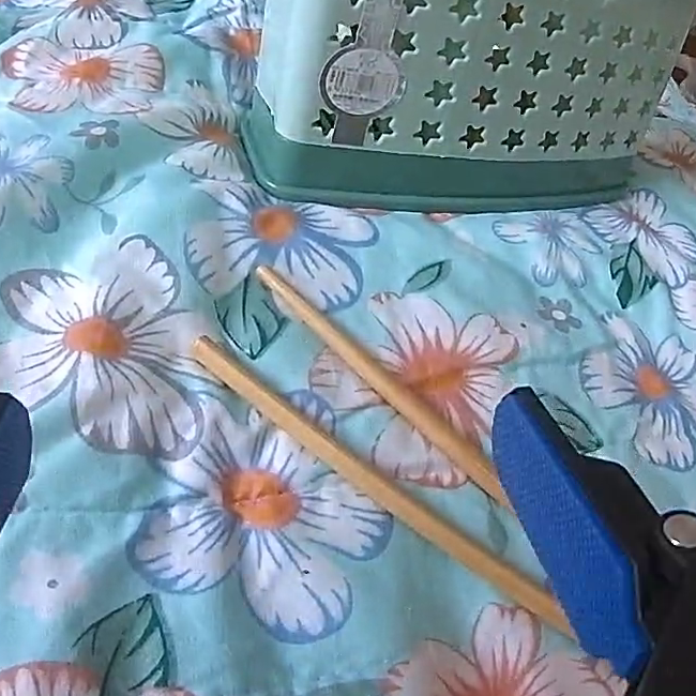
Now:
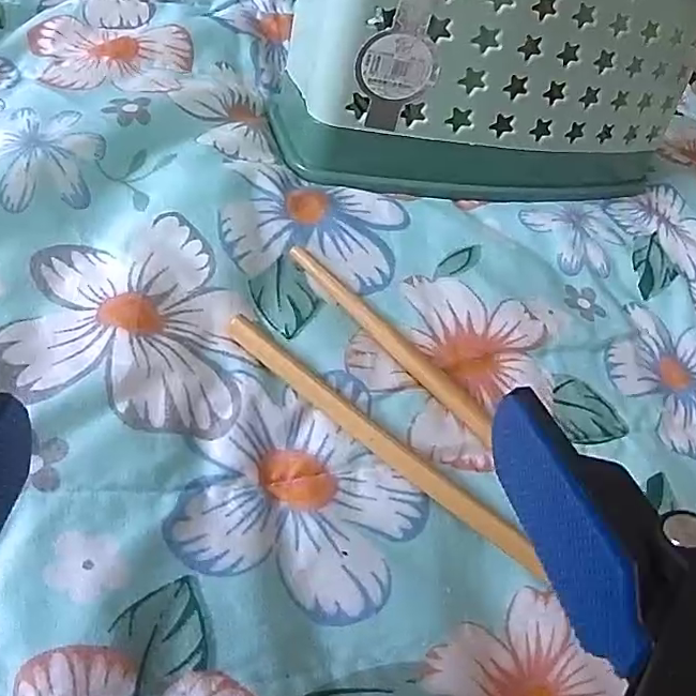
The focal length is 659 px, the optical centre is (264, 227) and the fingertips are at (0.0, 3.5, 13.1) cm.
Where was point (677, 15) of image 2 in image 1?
[651, 18]
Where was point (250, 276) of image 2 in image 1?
[215, 297]
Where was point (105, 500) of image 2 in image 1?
[71, 520]
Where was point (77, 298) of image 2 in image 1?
[45, 322]
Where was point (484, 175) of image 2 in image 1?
[456, 187]
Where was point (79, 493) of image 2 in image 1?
[46, 513]
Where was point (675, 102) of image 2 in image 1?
[654, 106]
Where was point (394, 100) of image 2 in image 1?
[361, 115]
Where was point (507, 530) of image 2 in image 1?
[472, 548]
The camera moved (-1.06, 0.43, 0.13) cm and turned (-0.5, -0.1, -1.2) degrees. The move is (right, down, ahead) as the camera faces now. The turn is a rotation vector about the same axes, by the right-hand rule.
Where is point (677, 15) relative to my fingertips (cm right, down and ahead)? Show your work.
In image 1: (651, 18)
Lens distortion: too large to triangulate
Estimated depth ≈ 21.5 cm
Right of the camera ≈ 16.4 cm
Down from the camera ≈ -8.4 cm
Offset = (right, down, depth) − fingertips = (16.4, -8.4, 21.5) − (0.0, 3.5, 13.1) = (16.4, -11.9, 8.4) cm
Is that point where the fingertips would close? no
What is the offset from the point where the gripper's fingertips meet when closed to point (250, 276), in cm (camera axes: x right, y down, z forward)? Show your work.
In image 1: (215, 297)
Lens distortion: small
Corrected for the turn = (215, 297) rotated by (0.5, 0.1, 1.2) degrees = (215, 290)
Parallax in x = 215 − 250 = -35 px
Pixels from centre = 215 − 264 = -49 px
Depth = (focal length × move right − pixels from centre × move ahead) / parallax = (659 × (-1.06) − (-49) × 0.13) / (-35) = (-698.54 − (-6.37)) / (-35) = -692.17 / (-35) = 19.8 cm
Right of the camera = (x − centre x) × depth / focal length = (250 − 264) × 19.8 / 659 = -0.4 cm
Down from the camera = (y − centre y) × depth / focal length = (276 − 227) × 19.8 / 659 = 1.5 cm
Offset = (right, down, depth) − fingertips = (-0.4, 1.5, 19.8) − (0.0, 3.5, 13.1) = (-0.4, -2.0, 6.7) cm
Is that point where the fingertips would close? no
